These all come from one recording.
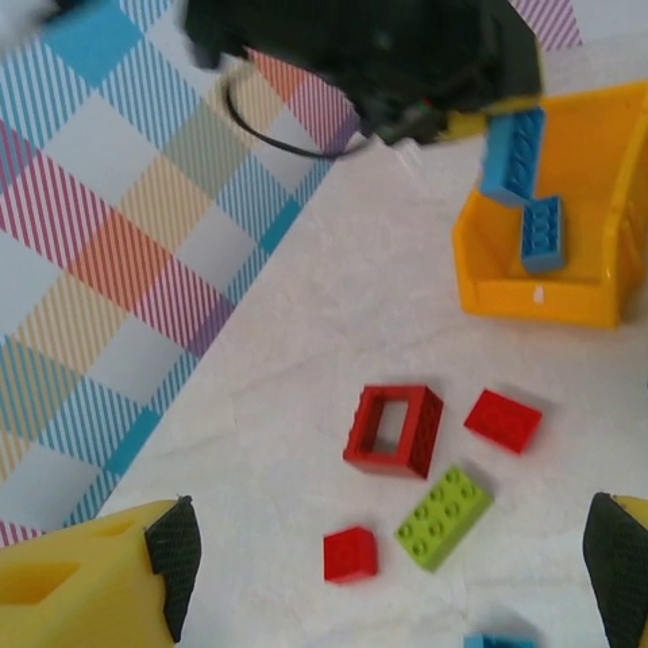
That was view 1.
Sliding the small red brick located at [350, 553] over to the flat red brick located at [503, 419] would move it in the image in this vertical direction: up.
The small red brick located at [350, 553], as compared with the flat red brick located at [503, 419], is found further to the left in the image.
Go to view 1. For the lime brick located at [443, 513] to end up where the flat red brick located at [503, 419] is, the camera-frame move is 4.2 cm right, 6.0 cm up and 1.1 cm forward.
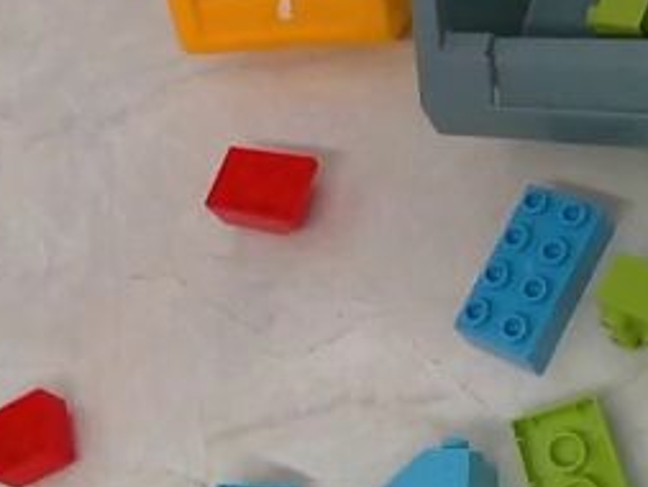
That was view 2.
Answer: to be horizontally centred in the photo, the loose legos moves left.
